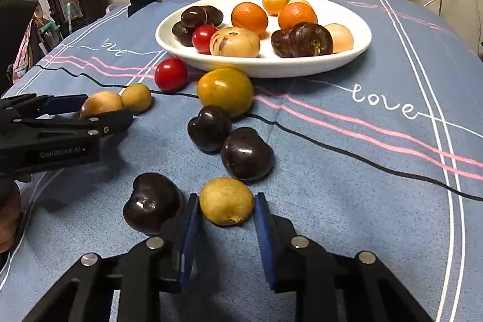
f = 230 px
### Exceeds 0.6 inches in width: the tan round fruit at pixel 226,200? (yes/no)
yes

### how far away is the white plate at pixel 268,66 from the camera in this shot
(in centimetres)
15.8

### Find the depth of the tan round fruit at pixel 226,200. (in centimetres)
10.8

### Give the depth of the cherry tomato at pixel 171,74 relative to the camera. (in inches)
7.6

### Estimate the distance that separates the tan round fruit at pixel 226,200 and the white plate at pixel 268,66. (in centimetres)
10.4

